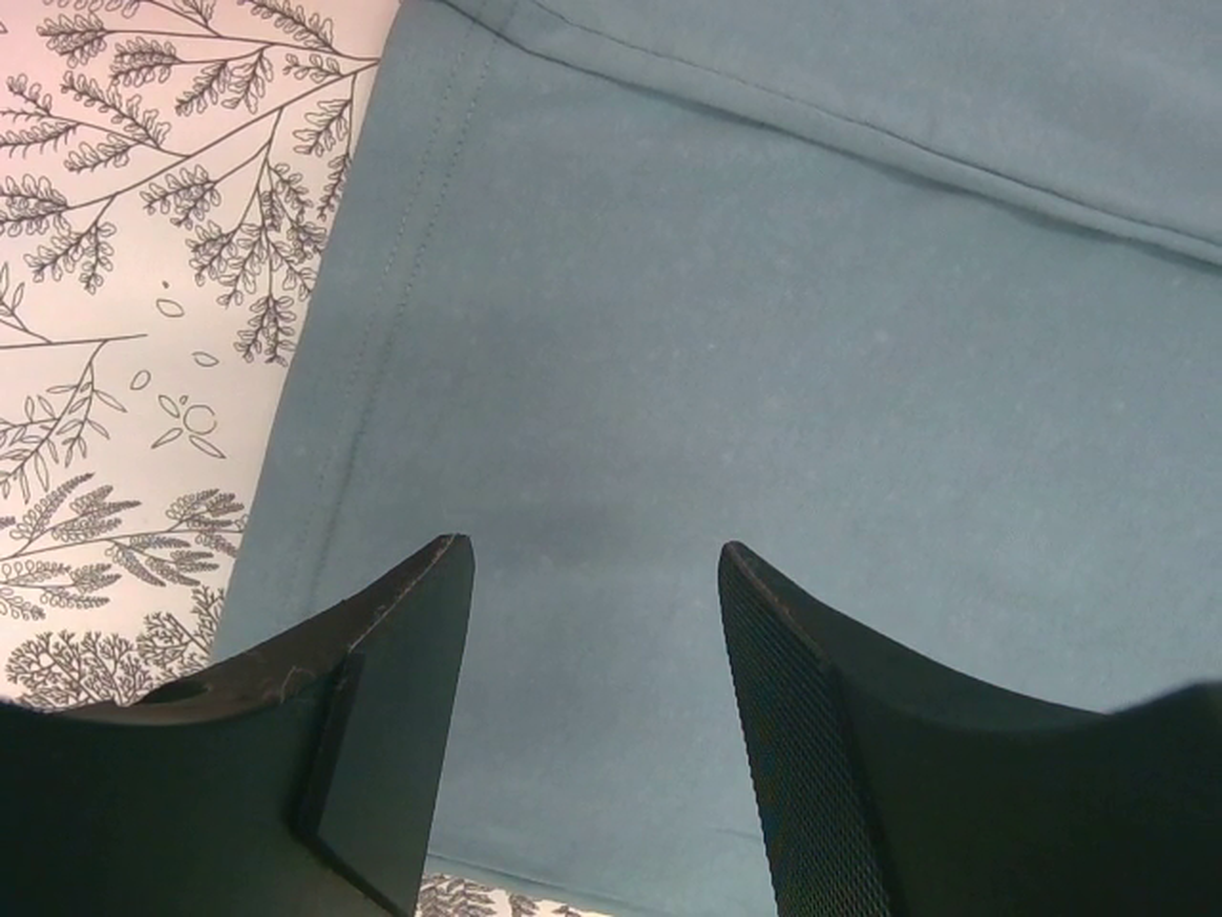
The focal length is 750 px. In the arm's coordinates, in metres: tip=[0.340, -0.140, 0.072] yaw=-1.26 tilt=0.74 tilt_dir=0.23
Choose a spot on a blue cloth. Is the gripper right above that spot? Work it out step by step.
Blue cloth: at (783, 276)
Going straight down, the gripper lands at: (575, 502)
Offset right in the image ≈ 0.054 m
Offset up in the image ≈ 0.060 m
Image right, in the arm's axes = (cos(yaw), sin(yaw)) = (cos(-1.26), sin(-1.26)) = (0.306, -0.952)
Image up, in the arm's axes = (-sin(yaw), cos(yaw)) = (0.952, 0.306)
Move = offset right × image right + offset up × image up = 0.054 × (0.306, -0.952) + 0.060 × (0.952, 0.306) = (0.074, -0.033) m
Goal = tip + move = (0.340, -0.140) + (0.074, -0.033) = (0.414, -0.173) m
Distance to move = √(0.074² + (-0.033)²) = 0.081 m
Lined up (within 0.02 m)? 0.081 ≥ 0.02, so no
